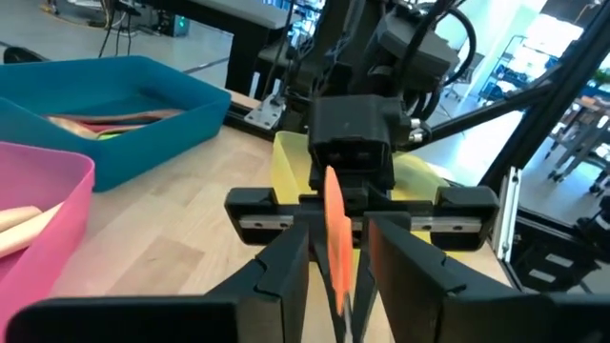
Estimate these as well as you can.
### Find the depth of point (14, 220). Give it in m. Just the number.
0.242

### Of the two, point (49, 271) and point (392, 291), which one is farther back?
point (49, 271)

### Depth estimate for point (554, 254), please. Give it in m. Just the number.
0.543

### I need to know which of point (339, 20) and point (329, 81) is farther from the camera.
point (339, 20)

